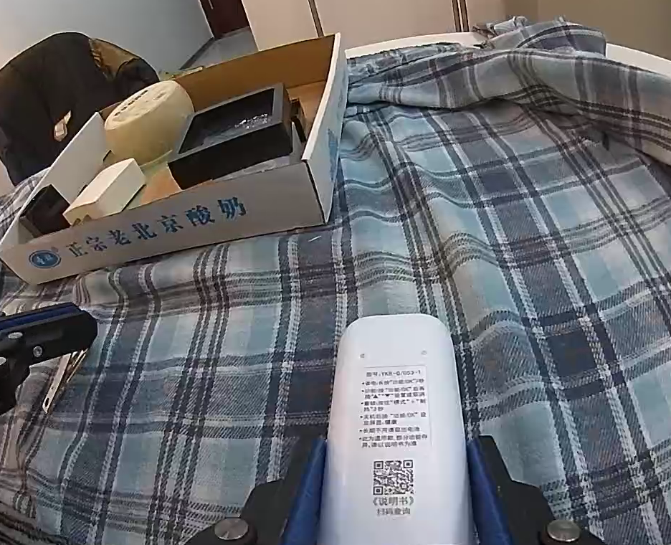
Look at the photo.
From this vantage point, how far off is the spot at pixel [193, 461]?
14.8 centimetres
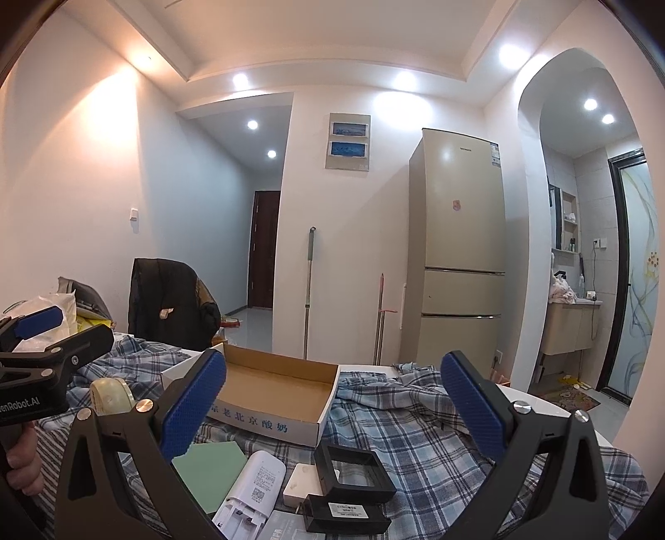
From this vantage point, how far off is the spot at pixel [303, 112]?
174.4 centimetres
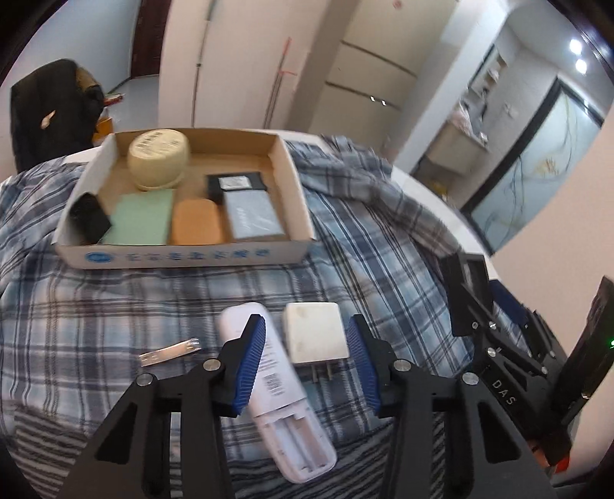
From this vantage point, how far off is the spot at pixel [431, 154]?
160.2 centimetres
